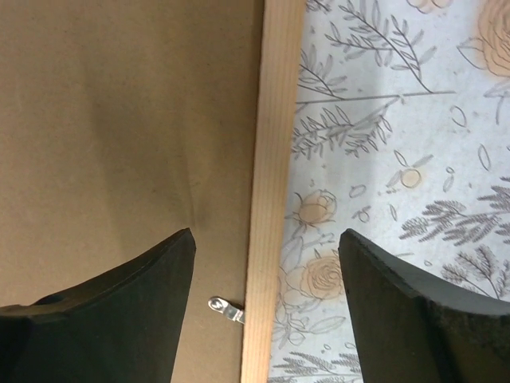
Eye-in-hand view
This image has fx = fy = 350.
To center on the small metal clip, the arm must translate left.
